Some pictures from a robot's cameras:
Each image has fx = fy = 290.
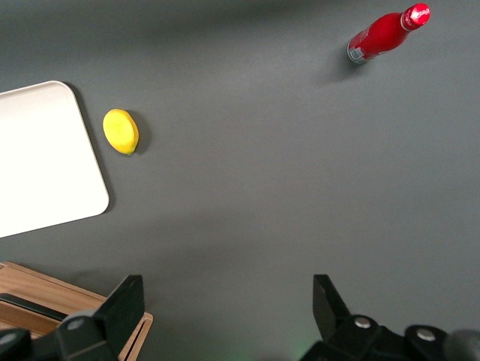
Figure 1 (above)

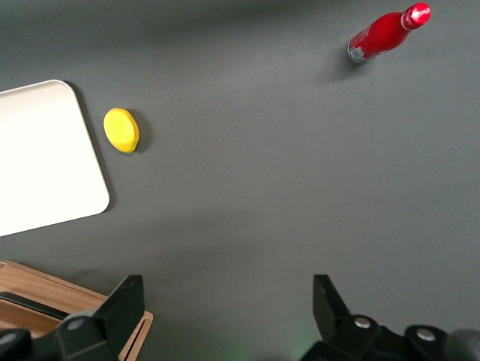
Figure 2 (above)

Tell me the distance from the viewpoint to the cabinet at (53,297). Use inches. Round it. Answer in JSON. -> {"result_in": 22}
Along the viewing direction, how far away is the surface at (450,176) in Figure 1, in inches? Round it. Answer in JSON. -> {"result_in": 24}
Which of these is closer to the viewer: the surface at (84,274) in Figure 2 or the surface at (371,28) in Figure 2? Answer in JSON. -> {"result": "surface at (371,28) in Figure 2"}
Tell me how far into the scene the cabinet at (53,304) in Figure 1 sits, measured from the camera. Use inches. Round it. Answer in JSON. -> {"result_in": 22}
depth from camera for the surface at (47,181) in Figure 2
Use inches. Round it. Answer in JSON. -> {"result_in": 23}
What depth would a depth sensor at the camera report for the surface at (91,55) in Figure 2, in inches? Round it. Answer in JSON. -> {"result_in": 21}
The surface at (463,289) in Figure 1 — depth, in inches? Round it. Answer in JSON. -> {"result_in": 26}
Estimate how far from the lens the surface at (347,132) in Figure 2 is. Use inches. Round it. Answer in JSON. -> {"result_in": 23}
